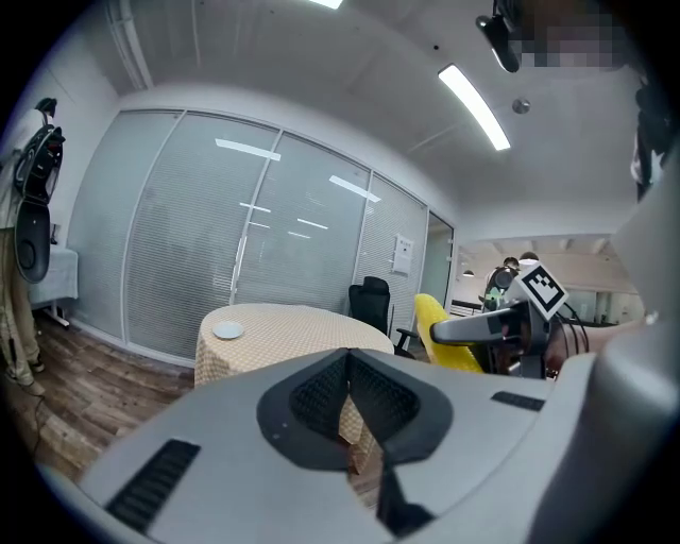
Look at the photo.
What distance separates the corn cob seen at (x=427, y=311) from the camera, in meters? 0.18 m
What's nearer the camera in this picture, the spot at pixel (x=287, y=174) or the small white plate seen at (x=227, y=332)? the small white plate seen at (x=227, y=332)
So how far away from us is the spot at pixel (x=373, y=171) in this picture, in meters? 1.70 m
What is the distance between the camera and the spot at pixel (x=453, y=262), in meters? 2.56 m
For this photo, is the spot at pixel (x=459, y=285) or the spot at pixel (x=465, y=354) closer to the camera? the spot at pixel (x=465, y=354)
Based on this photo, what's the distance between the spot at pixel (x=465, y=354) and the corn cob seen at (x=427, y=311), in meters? 0.07 m
